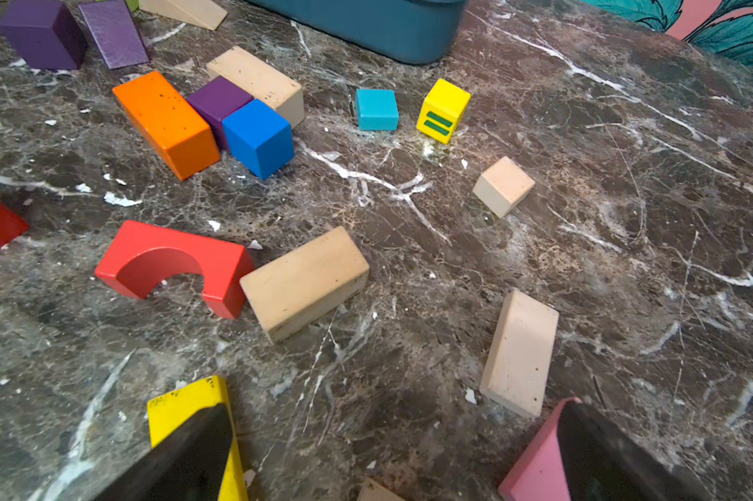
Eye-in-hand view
the purple brick at (x=108, y=20) left or right of hand: Left.
remaining fingertip advance to the purple brick at (x=108, y=20): 0.221 m.
Wrist-cam up/down from the gripper's centerline toward the orange block at (x=166, y=119): Up.
the purple cube at (x=41, y=30) above/below tool axis (wrist cam): Up 0.099 m.
fingertips to the purple cube at (x=41, y=30) along approach axis: 0.191 m.
lateral correction for the purple cube at (x=41, y=30): Left.
